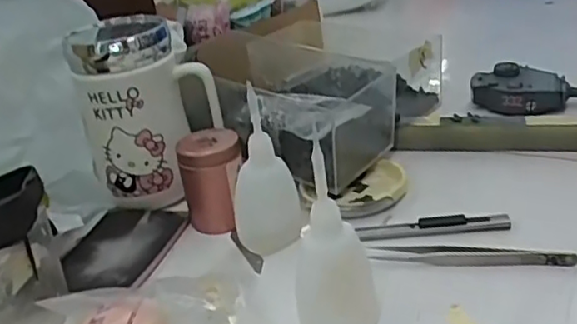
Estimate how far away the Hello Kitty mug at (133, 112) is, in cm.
49.7
